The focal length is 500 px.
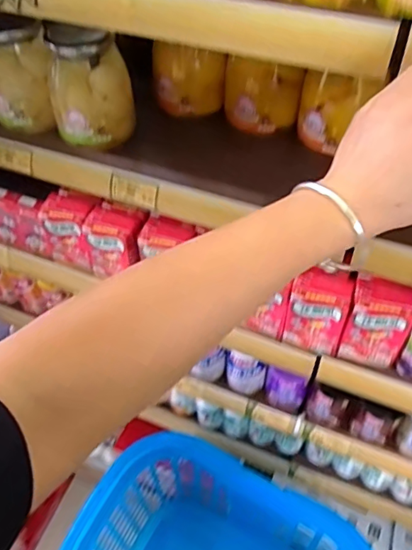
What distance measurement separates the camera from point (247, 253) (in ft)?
0.941

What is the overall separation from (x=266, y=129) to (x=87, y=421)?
0.439 m

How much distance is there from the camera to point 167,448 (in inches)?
32.71

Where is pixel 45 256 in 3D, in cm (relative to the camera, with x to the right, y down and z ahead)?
(-23.3, -2.8, 72.8)

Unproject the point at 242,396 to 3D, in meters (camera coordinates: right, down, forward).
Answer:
(0.060, 0.194, 0.835)

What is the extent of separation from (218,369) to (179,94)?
0.431 meters

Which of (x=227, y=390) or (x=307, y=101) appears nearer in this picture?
(x=307, y=101)

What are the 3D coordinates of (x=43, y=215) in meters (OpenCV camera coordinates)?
(-0.214, -0.079, 0.654)

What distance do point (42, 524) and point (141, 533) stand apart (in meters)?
0.558

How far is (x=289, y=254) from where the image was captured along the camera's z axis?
0.968 feet

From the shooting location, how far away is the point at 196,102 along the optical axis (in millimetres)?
632

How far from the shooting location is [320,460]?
3.068 feet

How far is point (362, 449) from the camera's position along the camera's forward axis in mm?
795

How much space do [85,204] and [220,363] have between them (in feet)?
1.067

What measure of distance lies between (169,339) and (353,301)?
32.2 centimetres

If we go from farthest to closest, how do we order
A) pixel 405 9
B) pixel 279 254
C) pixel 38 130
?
pixel 38 130 > pixel 405 9 > pixel 279 254

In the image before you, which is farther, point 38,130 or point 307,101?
point 38,130

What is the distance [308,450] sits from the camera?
93.5 cm

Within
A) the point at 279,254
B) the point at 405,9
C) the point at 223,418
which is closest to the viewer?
the point at 279,254

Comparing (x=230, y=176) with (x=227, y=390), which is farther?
(x=227, y=390)

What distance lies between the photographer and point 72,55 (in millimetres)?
540

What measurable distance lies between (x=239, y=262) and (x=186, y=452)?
631mm

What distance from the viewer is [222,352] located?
2.575ft
